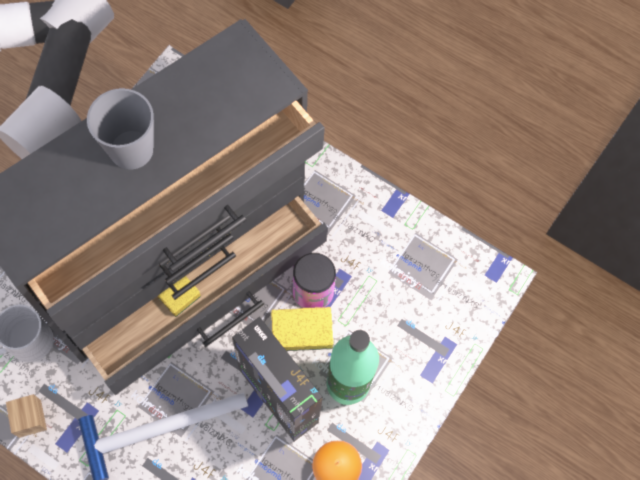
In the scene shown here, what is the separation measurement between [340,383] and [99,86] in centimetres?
172.5

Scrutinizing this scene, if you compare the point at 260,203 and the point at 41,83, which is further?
the point at 260,203

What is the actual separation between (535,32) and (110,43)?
1.345 metres

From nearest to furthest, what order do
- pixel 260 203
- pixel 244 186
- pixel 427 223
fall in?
1. pixel 244 186
2. pixel 260 203
3. pixel 427 223

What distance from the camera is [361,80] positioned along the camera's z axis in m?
2.964

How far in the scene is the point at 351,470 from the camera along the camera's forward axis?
1550mm

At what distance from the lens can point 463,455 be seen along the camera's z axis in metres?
2.566

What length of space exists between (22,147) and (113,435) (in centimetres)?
50.6

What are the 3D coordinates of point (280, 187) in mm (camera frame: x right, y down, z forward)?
(-66, -88, 1595)

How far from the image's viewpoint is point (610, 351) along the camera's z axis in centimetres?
268.0

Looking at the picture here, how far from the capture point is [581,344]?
8.809 ft

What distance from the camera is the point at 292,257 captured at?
1.686 metres

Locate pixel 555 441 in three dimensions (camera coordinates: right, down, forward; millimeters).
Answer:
(638, 546, 2587)

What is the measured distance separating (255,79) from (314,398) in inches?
18.93

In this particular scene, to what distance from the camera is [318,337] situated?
1.665 m

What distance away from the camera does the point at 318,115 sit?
2917 millimetres

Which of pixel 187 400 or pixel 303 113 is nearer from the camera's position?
pixel 303 113
